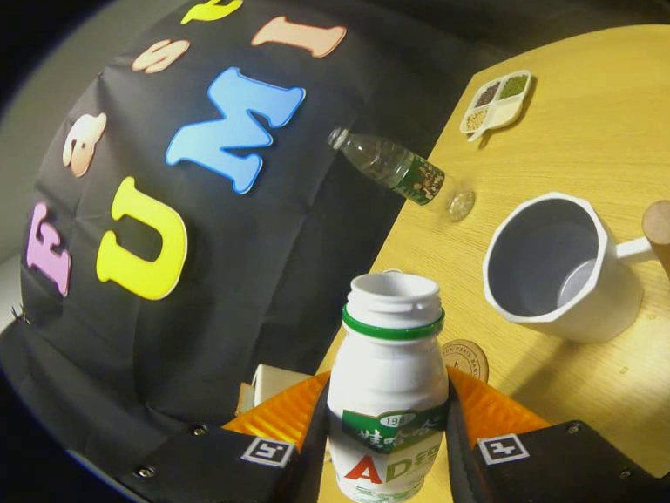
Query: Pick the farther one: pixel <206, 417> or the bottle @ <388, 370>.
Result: Pixel <206, 417>.
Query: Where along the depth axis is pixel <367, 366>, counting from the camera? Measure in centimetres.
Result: 9.7 centimetres.
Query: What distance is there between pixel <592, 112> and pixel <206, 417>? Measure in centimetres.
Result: 119.2 centimetres.
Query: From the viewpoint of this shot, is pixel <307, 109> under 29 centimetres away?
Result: Nope.
